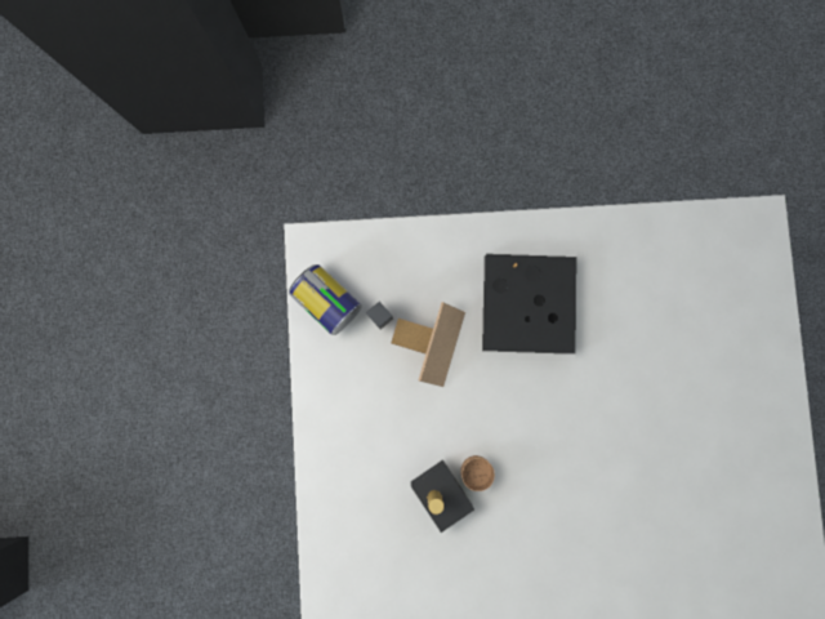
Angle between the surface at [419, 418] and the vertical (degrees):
90
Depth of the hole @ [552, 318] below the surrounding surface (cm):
2.2
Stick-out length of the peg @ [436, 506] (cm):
6.0
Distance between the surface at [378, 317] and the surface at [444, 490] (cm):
31.0
